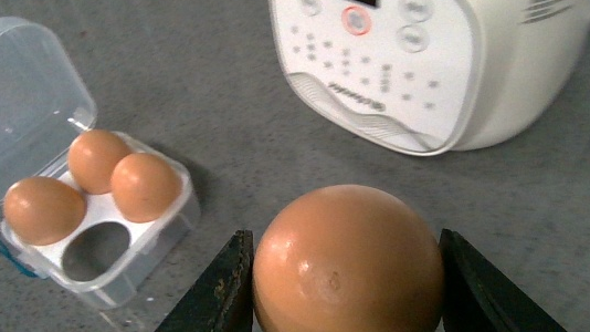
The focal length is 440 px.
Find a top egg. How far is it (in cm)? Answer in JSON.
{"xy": [96, 151], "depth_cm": 29.2}
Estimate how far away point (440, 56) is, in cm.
23.1
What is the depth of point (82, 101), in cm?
31.6
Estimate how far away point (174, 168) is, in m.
0.29
